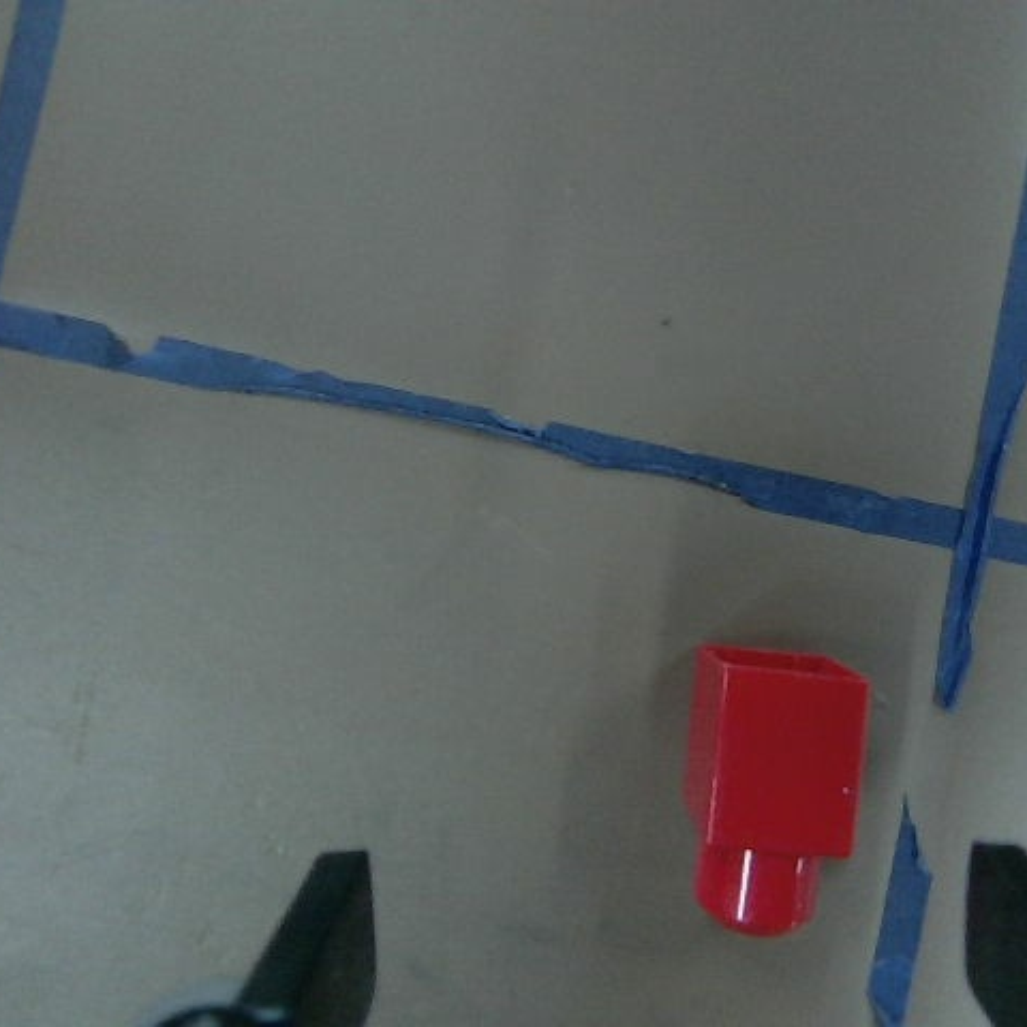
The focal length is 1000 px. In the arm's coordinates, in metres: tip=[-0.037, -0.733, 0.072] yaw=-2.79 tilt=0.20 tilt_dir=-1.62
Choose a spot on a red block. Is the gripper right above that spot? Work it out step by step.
Red block: at (779, 717)
Going straight down, the gripper lands at: (618, 784)
Error right in the image ≈ 0.029 m
Error up in the image ≈ 0.019 m
Image right, in the arm's axes = (cos(yaw), sin(yaw)) = (cos(-2.79), sin(-2.79)) = (-0.939, -0.344)
Image up, in the arm's axes = (-sin(yaw), cos(yaw)) = (0.344, -0.939)
Move = error right × image right + error up × image up = 0.029 × (-0.939, -0.344) + 0.019 × (0.344, -0.939) = (-0.021, -0.028) m
Goal = tip + move = (-0.037, -0.733) + (-0.021, -0.028) = (-0.058, -0.761) m
Length of the move = √((-0.021)² + (-0.028)²) = 0.035 m
Lined up (within 0.02 m)? 0.035 ≥ 0.02, so no
